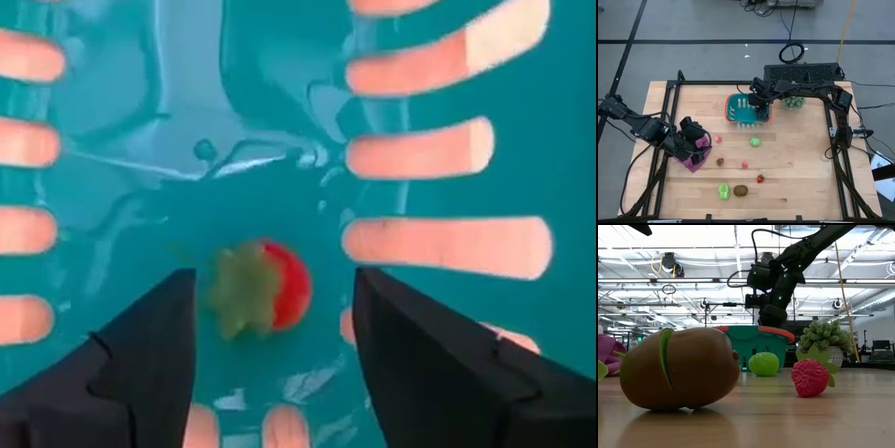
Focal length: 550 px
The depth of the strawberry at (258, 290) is 16.4 cm.
